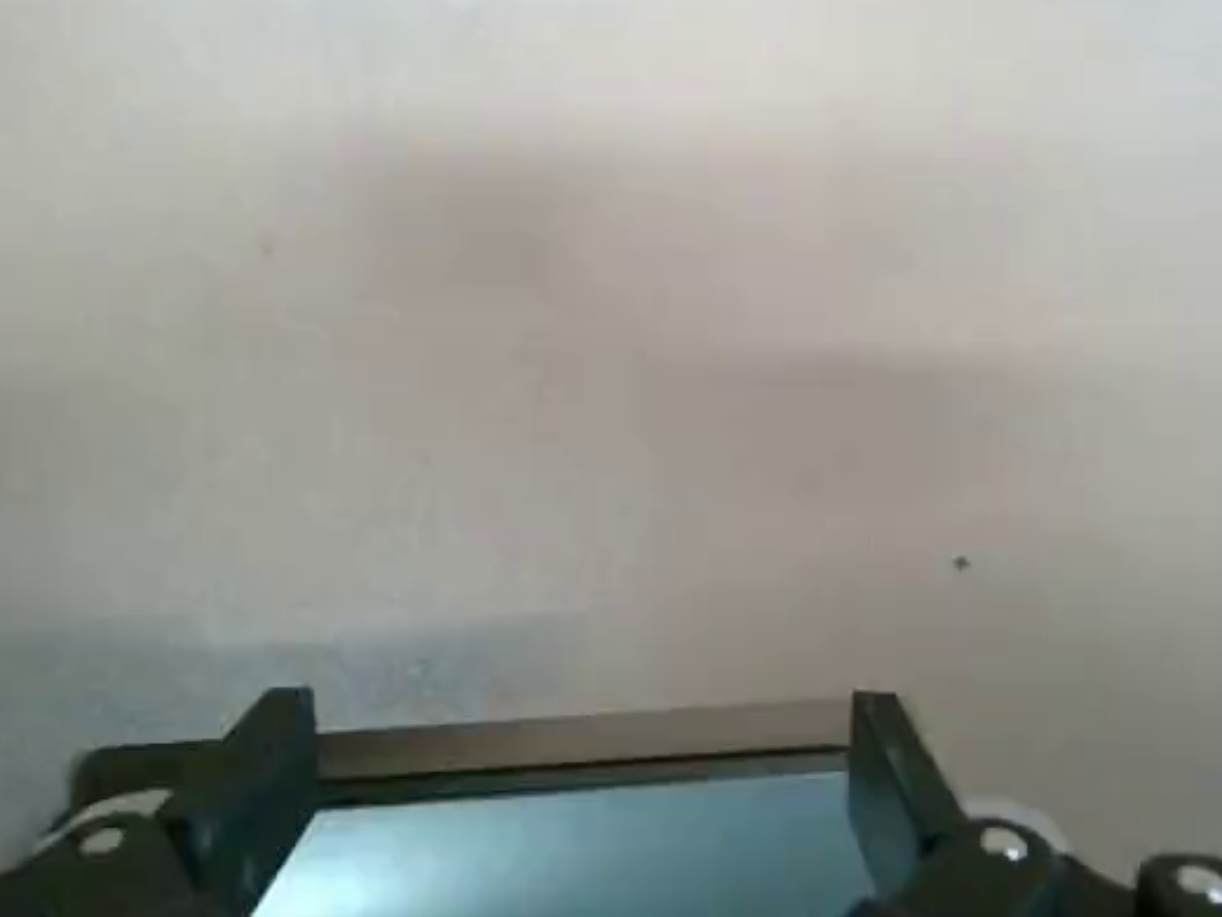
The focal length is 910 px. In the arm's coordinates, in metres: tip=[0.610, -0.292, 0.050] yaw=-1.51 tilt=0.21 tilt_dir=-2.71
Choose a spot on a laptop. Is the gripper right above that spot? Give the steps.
Laptop: at (589, 852)
Where the gripper would land: (586, 562)
Offset right in the picture ~ 0.000 m
Offset up in the picture ~ -0.072 m
Picture right, in the arm's axes = (cos(yaw), sin(yaw)) = (cos(-1.51), sin(-1.51)) = (0.061, -0.998)
Picture up, in the arm's axes = (-sin(yaw), cos(yaw)) = (0.998, 0.061)
Move = offset right * picture right + offset up * picture up = 0.000 * (0.061, -0.998) + (-0.072) * (0.998, 0.061) = (-0.072, -0.004) m
Target = tip + move = (0.610, -0.292) + (-0.072, -0.004) = (0.538, -0.296) m
Distance to move = sqrt((-0.072)**2 + (-0.004)**2) = 0.072 m
Lined up (within 0.02 m)? 0.072 >= 0.02, so no
